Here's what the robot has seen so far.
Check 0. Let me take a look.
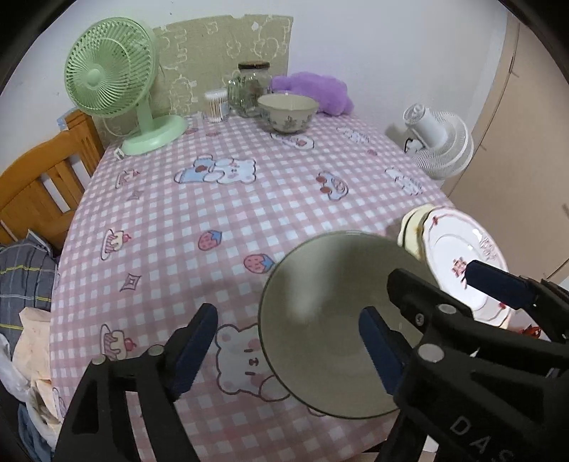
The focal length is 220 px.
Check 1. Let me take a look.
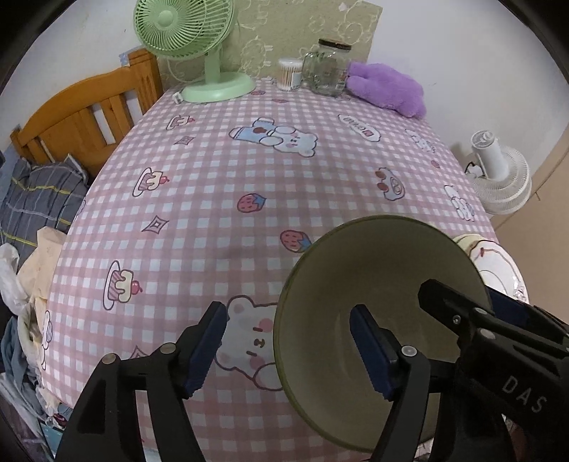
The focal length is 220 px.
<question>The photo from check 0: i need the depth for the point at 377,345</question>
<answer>Approx. 7.9 cm</answer>
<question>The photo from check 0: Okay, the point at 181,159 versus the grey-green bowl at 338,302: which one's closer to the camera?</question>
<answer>The grey-green bowl at 338,302</answer>
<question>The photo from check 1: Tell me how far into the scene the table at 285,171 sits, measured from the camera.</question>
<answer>Approx. 26.3 cm</answer>
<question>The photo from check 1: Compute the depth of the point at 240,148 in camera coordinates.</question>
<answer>Approx. 27.9 cm</answer>
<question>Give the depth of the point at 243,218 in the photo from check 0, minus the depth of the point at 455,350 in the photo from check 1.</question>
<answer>16.6 cm</answer>
